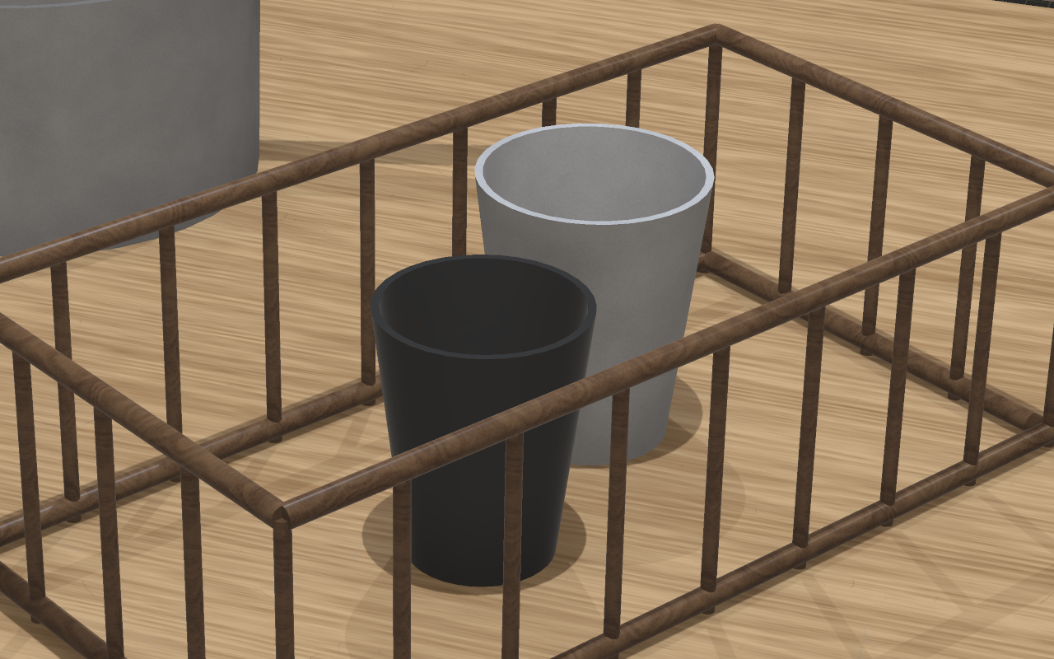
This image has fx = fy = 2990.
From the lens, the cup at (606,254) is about 1079 mm away.
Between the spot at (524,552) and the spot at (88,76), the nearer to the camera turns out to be the spot at (524,552).
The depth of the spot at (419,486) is 1043 mm.
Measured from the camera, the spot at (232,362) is 1200 mm away.
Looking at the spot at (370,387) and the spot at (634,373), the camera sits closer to the spot at (634,373).
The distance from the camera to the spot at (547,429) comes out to 1029 mm.
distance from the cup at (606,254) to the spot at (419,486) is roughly 111 mm
